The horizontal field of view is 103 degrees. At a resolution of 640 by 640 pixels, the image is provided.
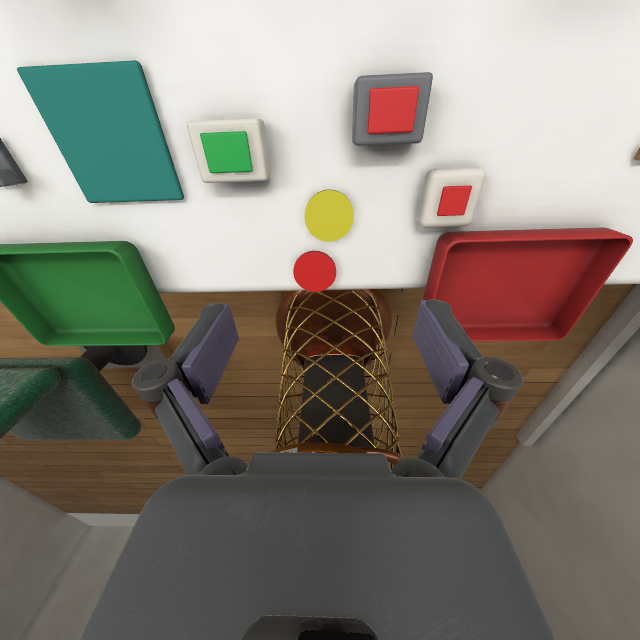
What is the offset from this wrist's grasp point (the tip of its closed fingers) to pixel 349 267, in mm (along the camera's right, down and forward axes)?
(29, -56, 134)

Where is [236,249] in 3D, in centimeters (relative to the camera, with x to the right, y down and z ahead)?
(-8.6, -7.3, 26.2)

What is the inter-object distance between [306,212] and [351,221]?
0.043 m

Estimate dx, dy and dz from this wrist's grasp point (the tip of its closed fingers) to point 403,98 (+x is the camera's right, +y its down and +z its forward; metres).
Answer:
(0.053, -0.146, 0.032)

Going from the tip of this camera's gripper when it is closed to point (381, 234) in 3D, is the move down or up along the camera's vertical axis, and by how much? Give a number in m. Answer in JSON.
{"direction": "up", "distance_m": 0.084}

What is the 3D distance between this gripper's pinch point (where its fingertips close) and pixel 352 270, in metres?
0.150

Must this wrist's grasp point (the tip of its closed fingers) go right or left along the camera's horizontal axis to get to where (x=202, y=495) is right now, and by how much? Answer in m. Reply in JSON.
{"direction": "left", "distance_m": 0.025}

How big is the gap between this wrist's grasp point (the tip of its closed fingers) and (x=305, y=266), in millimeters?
142

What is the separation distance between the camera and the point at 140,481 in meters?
2.779

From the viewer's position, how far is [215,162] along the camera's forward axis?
0.194 meters

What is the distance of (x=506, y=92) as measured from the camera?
0.608 ft

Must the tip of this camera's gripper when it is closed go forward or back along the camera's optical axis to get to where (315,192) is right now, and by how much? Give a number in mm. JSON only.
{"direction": "forward", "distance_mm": 92}

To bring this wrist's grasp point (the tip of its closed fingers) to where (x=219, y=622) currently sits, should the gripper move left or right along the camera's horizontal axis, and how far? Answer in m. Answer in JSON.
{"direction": "left", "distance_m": 0.016}

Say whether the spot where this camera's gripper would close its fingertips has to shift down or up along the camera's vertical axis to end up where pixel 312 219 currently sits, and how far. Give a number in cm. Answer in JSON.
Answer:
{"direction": "up", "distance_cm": 9.4}

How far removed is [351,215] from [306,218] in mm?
42

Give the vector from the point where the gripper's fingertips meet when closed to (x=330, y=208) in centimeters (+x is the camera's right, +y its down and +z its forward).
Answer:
(0.7, -10.2, 9.6)

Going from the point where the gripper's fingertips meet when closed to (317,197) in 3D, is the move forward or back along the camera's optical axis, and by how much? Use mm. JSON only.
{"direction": "forward", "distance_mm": 90}

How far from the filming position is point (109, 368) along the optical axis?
168.2 centimetres

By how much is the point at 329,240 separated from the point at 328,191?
0.143 feet

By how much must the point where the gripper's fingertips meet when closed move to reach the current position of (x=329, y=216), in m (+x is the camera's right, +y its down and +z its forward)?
(0.007, -0.096, 0.100)
